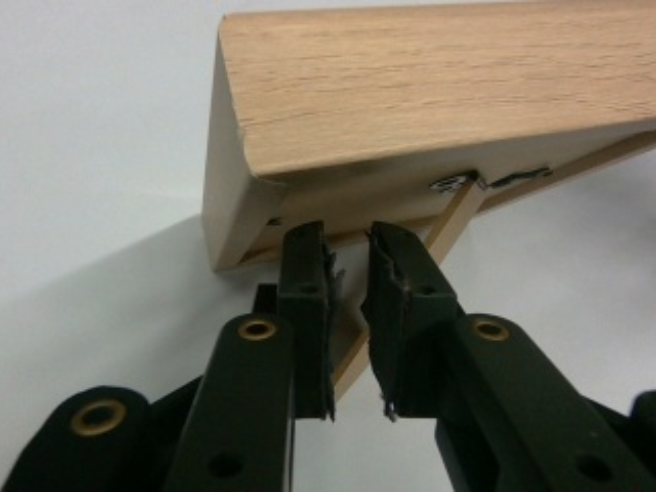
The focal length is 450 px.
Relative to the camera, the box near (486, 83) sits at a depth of 3.1 inches.
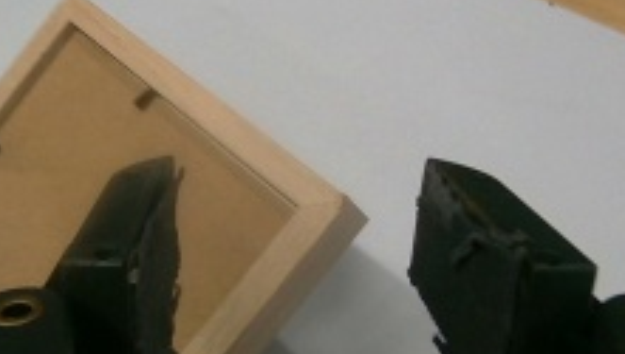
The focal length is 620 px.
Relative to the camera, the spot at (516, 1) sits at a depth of 13.2 inches.
